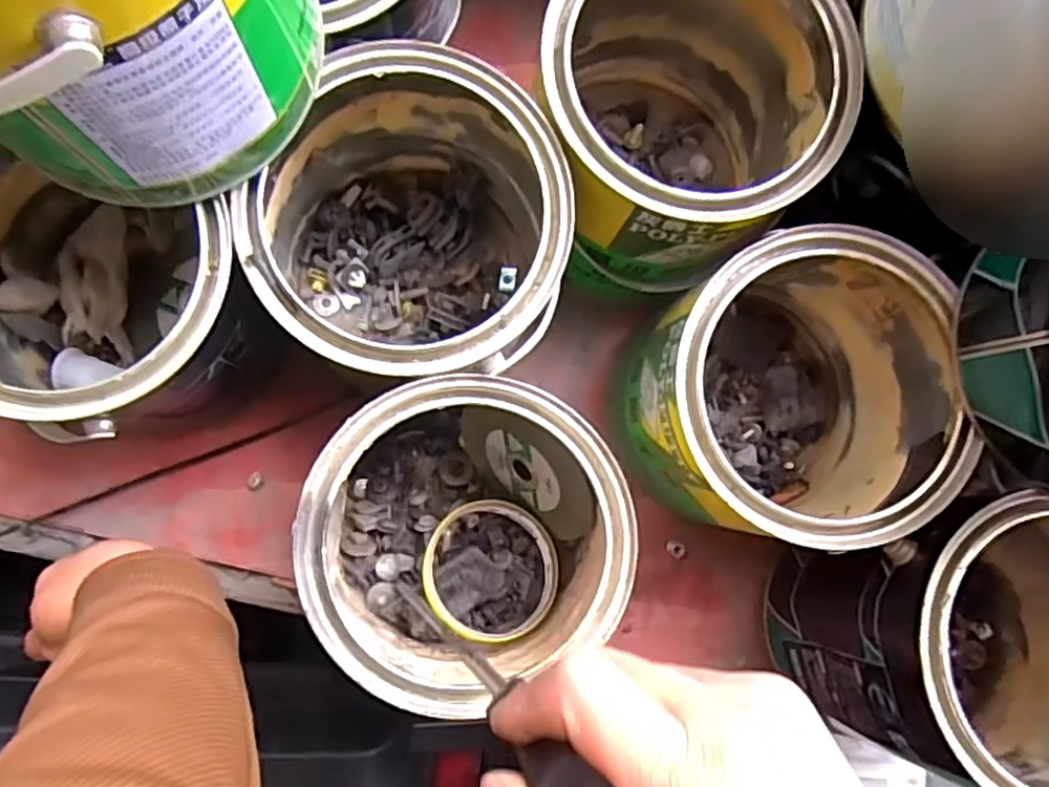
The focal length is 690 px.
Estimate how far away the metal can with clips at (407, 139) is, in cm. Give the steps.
Edges: (230, 209), (575, 209)
Physical size ~ 20.0 cm
Size in the image = 575 - 230 = 345 px
Distance = focal length * physical size / size in the image = 690 * 20.0 / 345 = 40.0 cm
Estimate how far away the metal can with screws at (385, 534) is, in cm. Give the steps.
Edges: (291, 547), (638, 547)
Physical size ~ 20.1 cm
Size in the image = 638 - 291 = 347 px
Distance = focal length * physical size / size in the image = 690 * 20.1 / 347 = 40.0 cm
